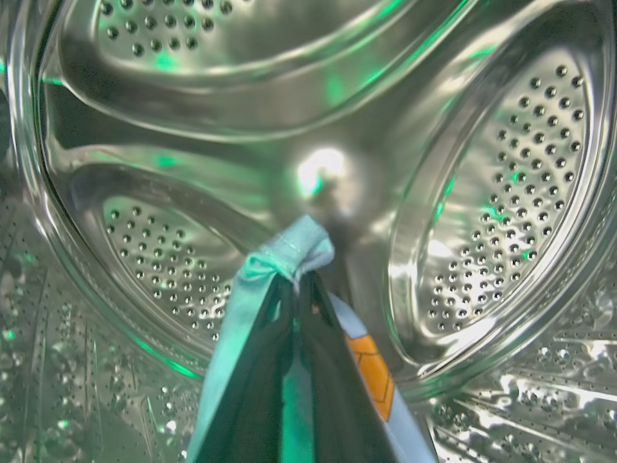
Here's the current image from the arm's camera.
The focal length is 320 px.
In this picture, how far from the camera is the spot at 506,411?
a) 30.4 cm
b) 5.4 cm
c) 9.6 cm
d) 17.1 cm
a
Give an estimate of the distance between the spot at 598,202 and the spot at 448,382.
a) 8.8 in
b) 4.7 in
a
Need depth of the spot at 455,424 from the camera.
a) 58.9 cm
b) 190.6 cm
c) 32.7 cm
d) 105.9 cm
c
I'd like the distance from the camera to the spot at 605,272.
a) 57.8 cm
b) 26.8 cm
b
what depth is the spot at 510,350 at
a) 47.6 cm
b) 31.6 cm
b
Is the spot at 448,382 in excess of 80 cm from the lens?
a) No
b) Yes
a
